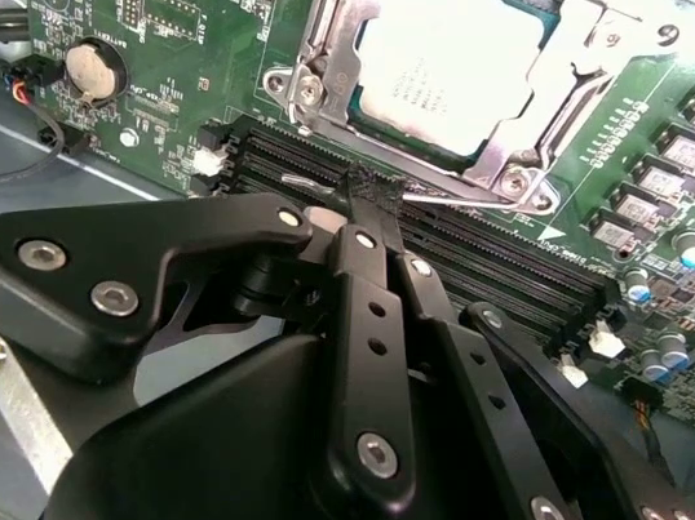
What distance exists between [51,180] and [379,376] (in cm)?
17.2

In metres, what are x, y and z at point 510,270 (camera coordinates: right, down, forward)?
(0.057, 0.004, 0.184)

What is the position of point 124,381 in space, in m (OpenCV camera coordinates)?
(-0.031, 0.017, 0.070)

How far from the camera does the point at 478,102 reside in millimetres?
145

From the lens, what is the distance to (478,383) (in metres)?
0.089

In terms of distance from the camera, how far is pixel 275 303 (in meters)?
0.114

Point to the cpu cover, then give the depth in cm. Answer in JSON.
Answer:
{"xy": [342, 10], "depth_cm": 14.0}

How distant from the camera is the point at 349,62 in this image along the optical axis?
147mm

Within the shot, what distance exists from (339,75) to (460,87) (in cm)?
3.6

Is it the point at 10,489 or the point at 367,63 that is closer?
the point at 10,489

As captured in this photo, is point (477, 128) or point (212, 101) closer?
point (477, 128)

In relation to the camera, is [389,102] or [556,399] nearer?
[556,399]

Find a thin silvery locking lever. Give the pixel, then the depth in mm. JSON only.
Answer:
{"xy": [478, 200], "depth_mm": 170}

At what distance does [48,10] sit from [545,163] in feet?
0.576

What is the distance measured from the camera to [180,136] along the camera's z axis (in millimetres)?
188

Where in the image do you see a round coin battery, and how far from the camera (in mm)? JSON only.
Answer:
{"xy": [92, 69], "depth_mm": 174}

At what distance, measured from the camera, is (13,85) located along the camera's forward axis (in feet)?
0.555

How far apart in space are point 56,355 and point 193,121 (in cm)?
13.5

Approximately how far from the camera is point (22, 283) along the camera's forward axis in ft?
0.209

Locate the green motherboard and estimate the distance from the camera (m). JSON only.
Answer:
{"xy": [144, 10], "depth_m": 0.162}

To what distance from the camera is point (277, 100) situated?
16.7 cm
